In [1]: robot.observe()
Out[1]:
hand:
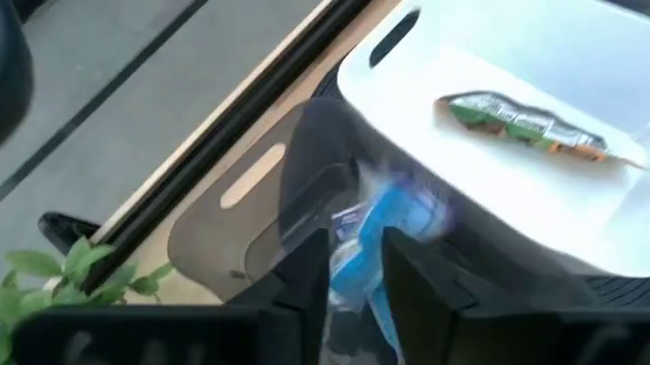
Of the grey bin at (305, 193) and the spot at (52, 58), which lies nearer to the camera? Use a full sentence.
In the comparison between the grey bin at (305, 193) and the spot at (52, 58), the closer to the camera is the grey bin at (305, 193).
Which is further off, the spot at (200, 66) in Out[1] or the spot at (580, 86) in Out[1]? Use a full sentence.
Out of the spot at (200, 66) in Out[1] and the spot at (580, 86) in Out[1], the one further from the camera is the spot at (200, 66) in Out[1].
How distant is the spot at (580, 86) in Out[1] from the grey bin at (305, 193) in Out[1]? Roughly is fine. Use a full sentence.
The distance of the grey bin at (305, 193) in Out[1] from the spot at (580, 86) in Out[1] is about 0.21 m.
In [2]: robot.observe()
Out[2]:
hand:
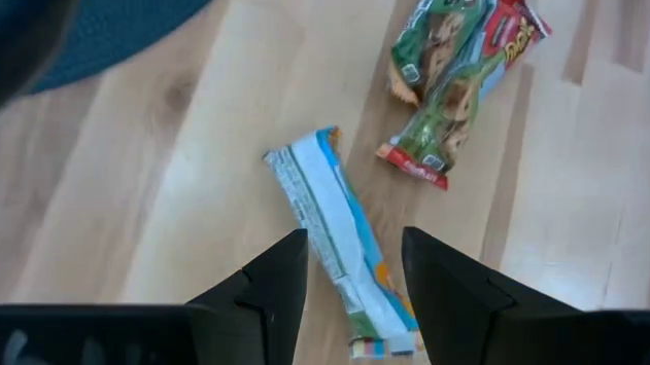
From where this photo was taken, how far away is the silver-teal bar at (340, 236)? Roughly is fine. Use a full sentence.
Relative to the camera, the silver-teal bar at (340, 236) sits at a depth of 0.16 m.
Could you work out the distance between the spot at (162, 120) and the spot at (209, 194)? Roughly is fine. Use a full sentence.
The actual distance between the spot at (162, 120) and the spot at (209, 194) is close to 0.04 m.
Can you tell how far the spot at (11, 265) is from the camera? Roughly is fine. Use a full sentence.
The depth at the spot at (11, 265) is 0.15 m.
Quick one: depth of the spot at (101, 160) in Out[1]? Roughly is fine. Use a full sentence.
Measured from the camera, the spot at (101, 160) in Out[1] is 1.49 m away.
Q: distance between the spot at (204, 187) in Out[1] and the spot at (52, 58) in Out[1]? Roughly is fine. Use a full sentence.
From the spot at (204, 187) in Out[1] to the spot at (52, 58) in Out[1] it is 2.12 m.
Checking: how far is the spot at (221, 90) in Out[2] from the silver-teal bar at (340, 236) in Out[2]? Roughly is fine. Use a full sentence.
Taking depth into account, the spot at (221, 90) in Out[2] and the silver-teal bar at (340, 236) in Out[2] are 0.10 m apart.
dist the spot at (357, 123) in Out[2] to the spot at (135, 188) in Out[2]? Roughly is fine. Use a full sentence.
The direct distance between the spot at (357, 123) in Out[2] and the spot at (135, 188) in Out[2] works out to 0.12 m.
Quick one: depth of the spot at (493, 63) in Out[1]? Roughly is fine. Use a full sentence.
From where the picture was taken, the spot at (493, 63) in Out[1] is about 0.28 m away.
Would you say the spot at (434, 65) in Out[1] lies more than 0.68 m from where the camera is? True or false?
false
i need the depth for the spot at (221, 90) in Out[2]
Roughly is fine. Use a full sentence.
The spot at (221, 90) in Out[2] appears at a camera distance of 0.18 m.
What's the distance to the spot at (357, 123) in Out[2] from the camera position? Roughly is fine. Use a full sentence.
The z-distance from the camera to the spot at (357, 123) in Out[2] is 0.19 m.
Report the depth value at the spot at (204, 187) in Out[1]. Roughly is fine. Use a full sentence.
The spot at (204, 187) in Out[1] sits 0.30 m from the camera.
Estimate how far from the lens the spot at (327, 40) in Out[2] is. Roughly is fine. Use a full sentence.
The camera sees the spot at (327, 40) in Out[2] at a depth of 0.19 m.
